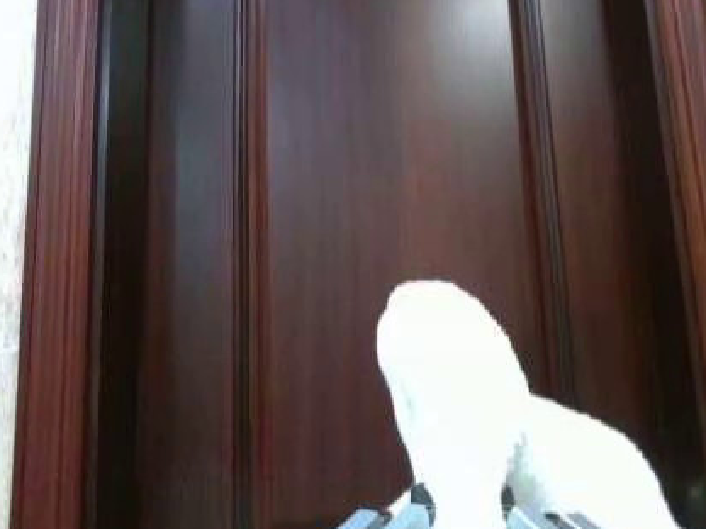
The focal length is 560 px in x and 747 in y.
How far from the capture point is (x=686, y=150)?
65.3cm

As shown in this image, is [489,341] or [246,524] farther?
[246,524]

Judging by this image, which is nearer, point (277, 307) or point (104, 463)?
point (104, 463)

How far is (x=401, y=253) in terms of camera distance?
0.763 meters

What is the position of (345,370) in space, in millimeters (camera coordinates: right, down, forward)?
(-8, 105, 735)

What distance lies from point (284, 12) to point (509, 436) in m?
0.729

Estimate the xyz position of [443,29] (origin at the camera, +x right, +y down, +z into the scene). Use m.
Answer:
(0.137, -0.260, 0.827)

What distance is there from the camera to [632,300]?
0.722m

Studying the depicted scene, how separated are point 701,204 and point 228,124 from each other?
630 mm

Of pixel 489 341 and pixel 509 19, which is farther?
pixel 509 19

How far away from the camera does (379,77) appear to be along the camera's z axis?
81.8 centimetres

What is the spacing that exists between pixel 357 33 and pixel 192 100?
243 millimetres

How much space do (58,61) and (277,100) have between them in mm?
258

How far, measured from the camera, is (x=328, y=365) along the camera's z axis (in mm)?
737

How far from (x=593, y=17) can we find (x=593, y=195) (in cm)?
21.3

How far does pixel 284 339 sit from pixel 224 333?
7.7 cm

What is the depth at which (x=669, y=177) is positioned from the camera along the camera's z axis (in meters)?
0.669

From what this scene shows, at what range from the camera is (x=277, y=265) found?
2.520 feet

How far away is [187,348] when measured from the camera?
75.0 cm

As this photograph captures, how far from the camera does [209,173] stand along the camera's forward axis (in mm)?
799

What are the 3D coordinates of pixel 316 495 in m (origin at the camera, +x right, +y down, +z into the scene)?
(-0.045, 0.221, 0.705)

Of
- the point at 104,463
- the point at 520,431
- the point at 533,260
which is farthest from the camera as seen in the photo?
the point at 533,260

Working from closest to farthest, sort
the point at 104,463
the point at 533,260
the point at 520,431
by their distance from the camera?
the point at 520,431, the point at 104,463, the point at 533,260
